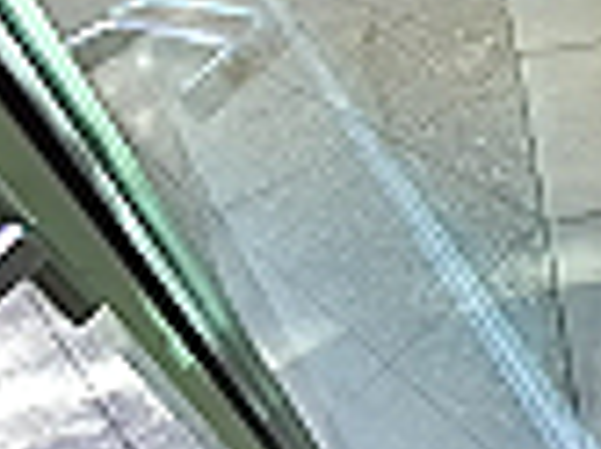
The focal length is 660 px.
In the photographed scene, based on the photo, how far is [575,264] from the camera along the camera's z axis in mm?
1278

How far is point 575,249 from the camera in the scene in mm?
1305

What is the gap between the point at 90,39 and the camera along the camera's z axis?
38.5 cm

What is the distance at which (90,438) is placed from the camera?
5.552ft

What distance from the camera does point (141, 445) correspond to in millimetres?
1616

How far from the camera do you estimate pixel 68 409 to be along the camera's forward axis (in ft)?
5.788

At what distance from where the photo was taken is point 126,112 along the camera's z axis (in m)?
0.413

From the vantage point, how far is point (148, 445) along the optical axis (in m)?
1.602

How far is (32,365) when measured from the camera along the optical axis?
6.106 feet
